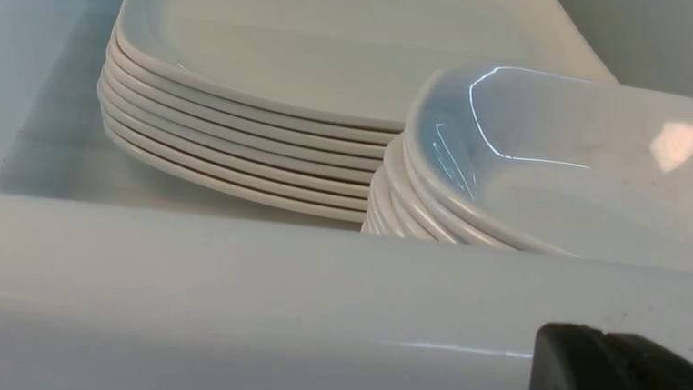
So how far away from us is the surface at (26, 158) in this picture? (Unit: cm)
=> Approximately 40.1 centimetres.
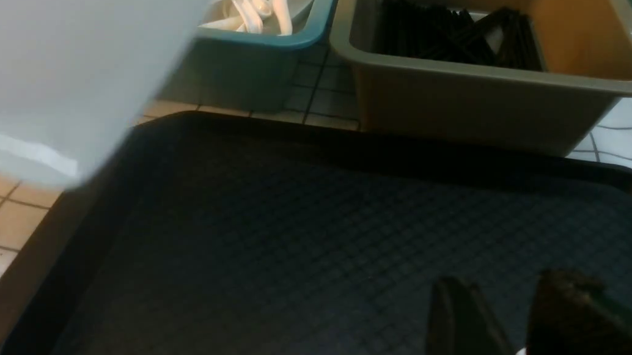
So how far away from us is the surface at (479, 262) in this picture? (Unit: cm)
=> Approximately 38.0 centimetres.
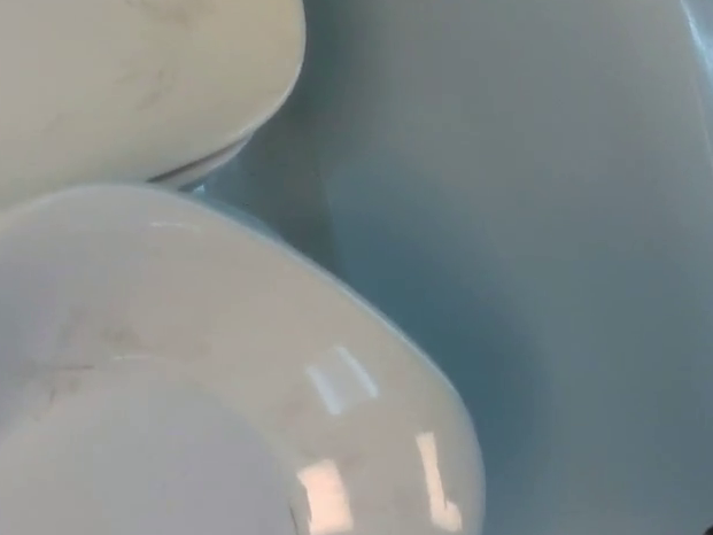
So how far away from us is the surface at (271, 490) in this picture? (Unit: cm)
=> Approximately 22.1 centimetres.
